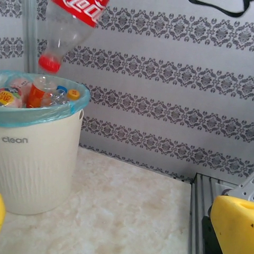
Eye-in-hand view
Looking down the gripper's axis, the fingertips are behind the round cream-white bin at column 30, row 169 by 30.7 cm.
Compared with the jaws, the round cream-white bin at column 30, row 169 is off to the left.
